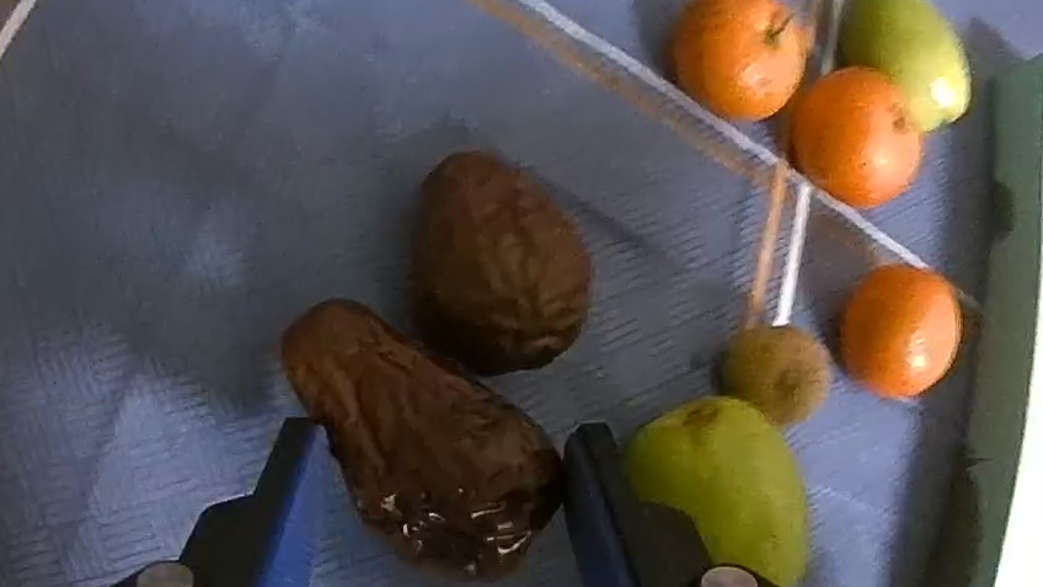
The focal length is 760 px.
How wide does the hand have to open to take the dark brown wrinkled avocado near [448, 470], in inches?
1.2 inches
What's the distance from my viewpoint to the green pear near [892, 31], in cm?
18.5 centimetres
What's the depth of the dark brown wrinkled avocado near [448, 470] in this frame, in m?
0.116 metres
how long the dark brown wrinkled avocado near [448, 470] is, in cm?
5.2 centimetres
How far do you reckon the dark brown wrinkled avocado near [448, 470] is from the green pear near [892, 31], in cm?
17.7 centimetres
